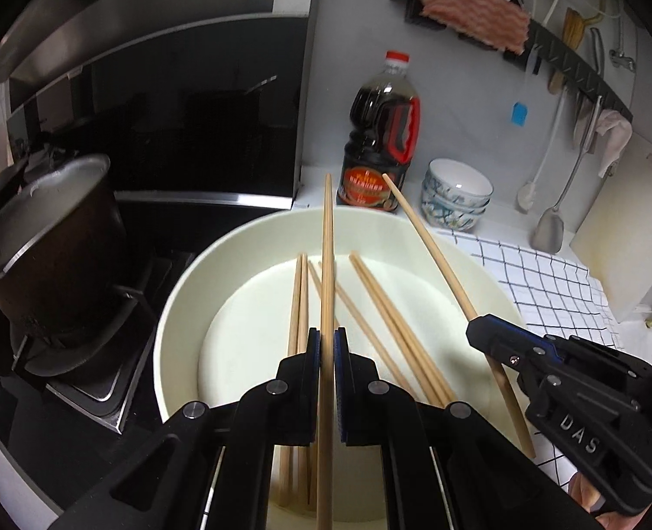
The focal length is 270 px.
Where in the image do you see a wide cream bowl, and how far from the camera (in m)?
(184, 291), 0.176 m

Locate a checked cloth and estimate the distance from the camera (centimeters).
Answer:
(543, 278), 35.9 centimeters

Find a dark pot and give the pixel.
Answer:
(54, 235)

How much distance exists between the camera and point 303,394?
0.075 metres

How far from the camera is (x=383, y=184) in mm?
356

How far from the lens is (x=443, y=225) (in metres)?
0.395

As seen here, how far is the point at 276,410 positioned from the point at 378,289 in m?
0.205

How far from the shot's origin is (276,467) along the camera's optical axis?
13.7 cm

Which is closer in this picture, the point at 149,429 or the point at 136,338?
the point at 149,429

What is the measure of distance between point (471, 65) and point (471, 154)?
0.174 m

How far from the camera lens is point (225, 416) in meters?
0.068

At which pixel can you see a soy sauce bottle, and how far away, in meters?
(381, 140), 0.328 meters

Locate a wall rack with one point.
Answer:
(582, 79)

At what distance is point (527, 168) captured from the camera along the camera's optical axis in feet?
1.320

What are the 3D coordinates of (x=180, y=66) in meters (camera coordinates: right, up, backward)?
(-0.209, 0.286, -0.258)

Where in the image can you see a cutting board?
[617, 239]

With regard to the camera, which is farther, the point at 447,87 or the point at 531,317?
the point at 447,87

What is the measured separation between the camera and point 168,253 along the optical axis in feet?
1.002

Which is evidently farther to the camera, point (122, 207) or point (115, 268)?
point (122, 207)

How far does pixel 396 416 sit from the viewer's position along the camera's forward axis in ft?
0.206

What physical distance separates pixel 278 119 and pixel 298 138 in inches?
1.74

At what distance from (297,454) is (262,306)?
13.4 centimetres

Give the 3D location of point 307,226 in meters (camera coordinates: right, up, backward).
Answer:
(-0.019, 0.040, -0.269)
